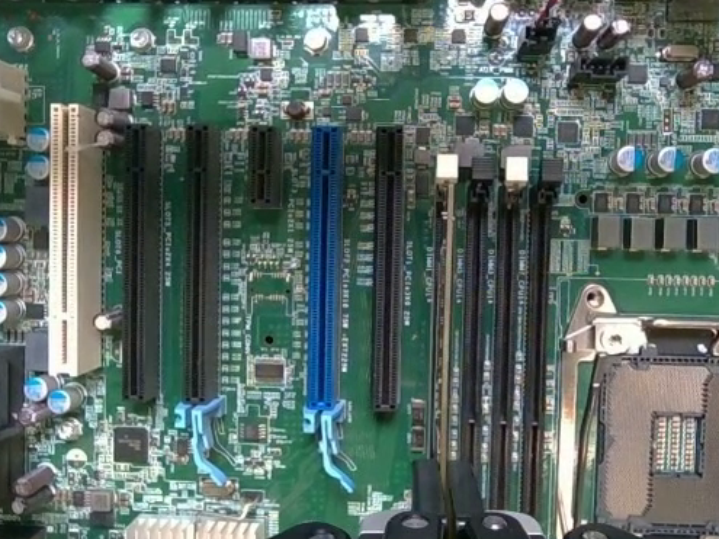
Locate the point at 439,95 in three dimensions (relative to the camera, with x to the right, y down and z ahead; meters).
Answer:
(0.027, -0.058, 0.187)

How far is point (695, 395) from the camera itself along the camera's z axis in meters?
0.18

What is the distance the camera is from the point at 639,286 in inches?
7.15

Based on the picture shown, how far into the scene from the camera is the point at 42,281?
0.20m

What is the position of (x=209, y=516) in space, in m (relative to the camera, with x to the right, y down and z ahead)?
(-0.051, 0.084, 0.199)

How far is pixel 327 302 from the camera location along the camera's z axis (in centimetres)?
18.7

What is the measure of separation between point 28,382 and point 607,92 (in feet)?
0.70

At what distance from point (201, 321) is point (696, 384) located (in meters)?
0.16

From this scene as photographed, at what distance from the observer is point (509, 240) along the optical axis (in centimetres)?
18.4

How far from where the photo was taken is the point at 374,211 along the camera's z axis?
190mm

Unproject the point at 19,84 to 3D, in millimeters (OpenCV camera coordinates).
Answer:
(-113, -62, 197)

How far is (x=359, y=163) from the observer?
0.19 meters

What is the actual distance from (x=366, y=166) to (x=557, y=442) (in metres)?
0.11

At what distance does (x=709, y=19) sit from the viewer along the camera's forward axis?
0.577ft

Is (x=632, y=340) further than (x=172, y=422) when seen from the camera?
No

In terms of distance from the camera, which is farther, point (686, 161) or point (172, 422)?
point (172, 422)

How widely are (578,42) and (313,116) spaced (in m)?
0.09

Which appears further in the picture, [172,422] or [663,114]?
[172,422]

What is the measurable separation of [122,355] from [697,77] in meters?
0.20

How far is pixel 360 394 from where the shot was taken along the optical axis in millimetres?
193

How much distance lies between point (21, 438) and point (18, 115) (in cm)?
10.9
